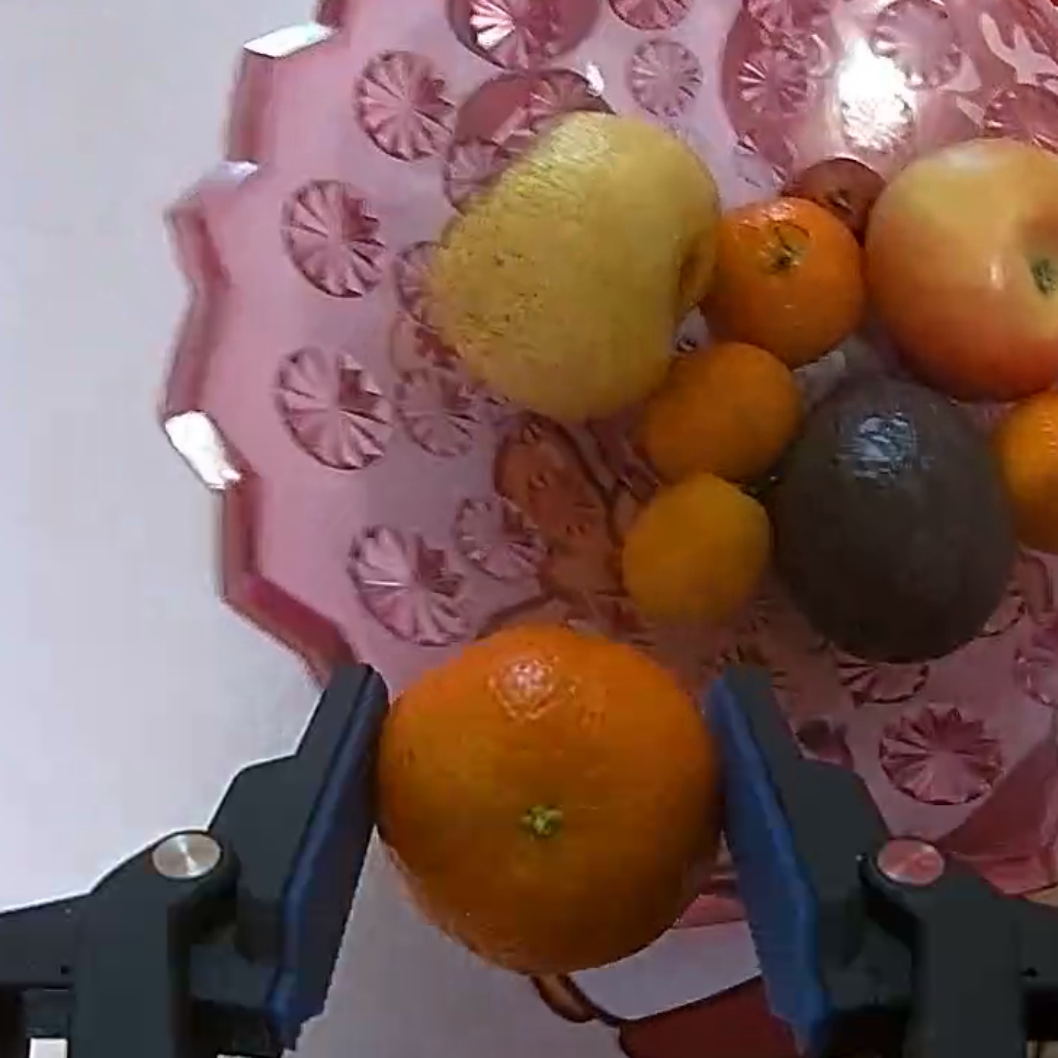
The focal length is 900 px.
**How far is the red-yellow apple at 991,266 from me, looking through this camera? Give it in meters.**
0.185m.

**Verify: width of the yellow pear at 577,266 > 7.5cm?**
No.

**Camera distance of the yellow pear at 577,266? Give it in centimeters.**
17.7cm.

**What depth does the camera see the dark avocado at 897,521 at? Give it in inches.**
6.8in.

